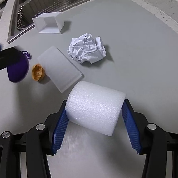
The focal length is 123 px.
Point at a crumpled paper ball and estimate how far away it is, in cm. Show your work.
Pixel: (88, 50)
Edge pixels: (69, 55), (102, 43)
Span in the image = sqrt((102 - 69)^2 + (55 - 43)^2) = 35 px
Actual span ≈ 6.1 cm
Depth = focal length * actual span / span in the image = 123 * 6.1 / 35 = 21.4 cm
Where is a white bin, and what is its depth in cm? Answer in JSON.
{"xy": [49, 22], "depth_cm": 27.8}
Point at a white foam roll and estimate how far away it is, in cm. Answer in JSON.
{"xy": [95, 107], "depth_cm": 9.8}
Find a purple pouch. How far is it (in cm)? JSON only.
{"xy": [19, 68], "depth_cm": 24.7}
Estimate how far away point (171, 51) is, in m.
0.217
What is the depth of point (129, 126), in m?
0.090
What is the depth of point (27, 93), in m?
0.219
